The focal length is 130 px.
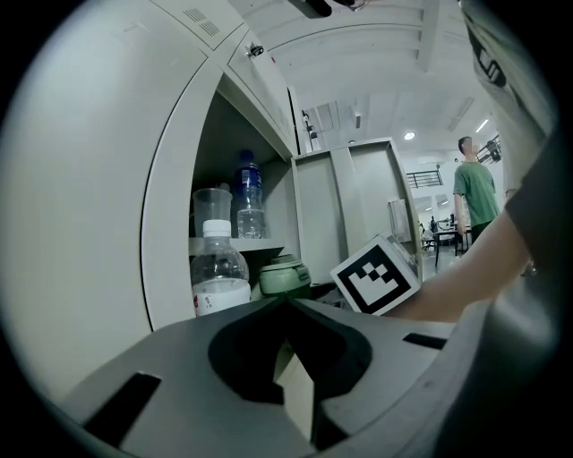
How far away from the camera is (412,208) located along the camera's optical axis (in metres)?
0.220

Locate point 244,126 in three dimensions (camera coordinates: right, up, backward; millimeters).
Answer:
(-87, 213, -232)

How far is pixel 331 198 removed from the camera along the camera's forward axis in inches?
11.56

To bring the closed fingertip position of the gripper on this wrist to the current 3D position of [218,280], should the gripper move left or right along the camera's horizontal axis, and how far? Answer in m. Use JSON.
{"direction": "left", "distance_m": 0.068}

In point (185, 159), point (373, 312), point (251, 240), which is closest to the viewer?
point (185, 159)

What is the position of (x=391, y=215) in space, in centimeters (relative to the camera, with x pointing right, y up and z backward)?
(22.2, 3.1, -24.5)

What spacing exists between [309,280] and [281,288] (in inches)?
1.86

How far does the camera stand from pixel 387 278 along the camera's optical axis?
0.331ft

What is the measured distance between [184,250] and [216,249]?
1.86 inches

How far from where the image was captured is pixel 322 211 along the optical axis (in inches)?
11.80

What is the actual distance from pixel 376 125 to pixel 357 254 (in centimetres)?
541.9

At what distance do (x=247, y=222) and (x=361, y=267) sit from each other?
0.226m

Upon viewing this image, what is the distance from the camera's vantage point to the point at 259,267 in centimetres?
35.9

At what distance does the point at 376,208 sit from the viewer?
259 millimetres

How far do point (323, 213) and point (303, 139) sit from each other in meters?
0.277

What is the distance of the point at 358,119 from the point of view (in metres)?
3.122

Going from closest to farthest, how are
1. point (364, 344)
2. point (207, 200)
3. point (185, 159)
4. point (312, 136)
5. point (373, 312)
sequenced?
1. point (364, 344)
2. point (185, 159)
3. point (373, 312)
4. point (207, 200)
5. point (312, 136)

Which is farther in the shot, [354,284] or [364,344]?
[354,284]

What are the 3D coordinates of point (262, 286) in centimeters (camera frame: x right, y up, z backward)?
(-3.8, -8.9, -20.0)

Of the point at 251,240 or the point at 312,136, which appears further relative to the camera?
the point at 312,136

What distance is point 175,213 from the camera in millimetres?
71

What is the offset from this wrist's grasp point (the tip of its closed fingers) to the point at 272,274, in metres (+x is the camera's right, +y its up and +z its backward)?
(-0.030, -0.013, -0.085)

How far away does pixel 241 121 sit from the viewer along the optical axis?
8.53 inches

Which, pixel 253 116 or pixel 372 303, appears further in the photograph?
pixel 253 116

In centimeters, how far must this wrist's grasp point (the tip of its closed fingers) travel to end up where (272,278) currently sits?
8.9

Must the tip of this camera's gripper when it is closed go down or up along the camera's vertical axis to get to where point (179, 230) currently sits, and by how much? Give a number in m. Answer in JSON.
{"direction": "up", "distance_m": 0.053}

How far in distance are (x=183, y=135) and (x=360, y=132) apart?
547.6cm
